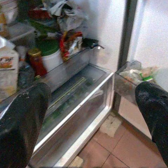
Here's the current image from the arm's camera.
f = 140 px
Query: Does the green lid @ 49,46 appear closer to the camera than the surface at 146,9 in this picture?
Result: No
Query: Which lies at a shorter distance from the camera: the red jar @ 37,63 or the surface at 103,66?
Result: The red jar @ 37,63
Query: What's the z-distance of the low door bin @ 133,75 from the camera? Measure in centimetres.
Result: 48.8 cm
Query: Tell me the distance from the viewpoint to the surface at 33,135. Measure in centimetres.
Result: 7.3 cm
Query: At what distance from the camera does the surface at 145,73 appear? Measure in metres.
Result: 0.493 m
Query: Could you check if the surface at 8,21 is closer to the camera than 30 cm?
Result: No
